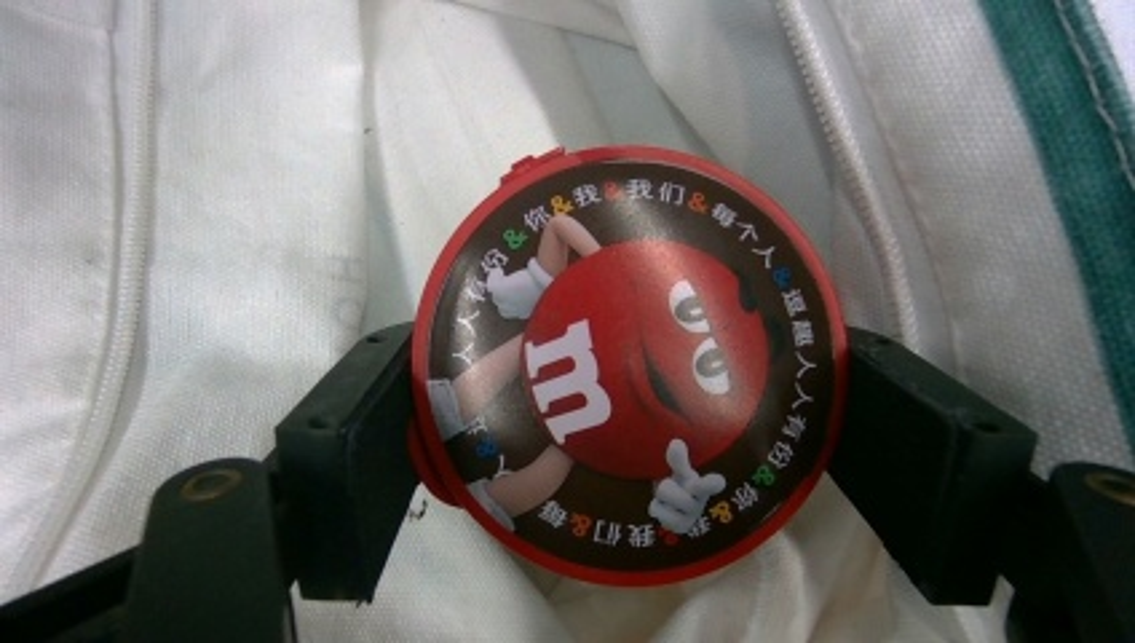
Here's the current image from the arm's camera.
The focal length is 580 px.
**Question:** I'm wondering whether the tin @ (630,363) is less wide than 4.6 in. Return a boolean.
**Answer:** True

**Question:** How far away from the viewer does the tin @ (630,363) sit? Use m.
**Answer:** 0.073 m.

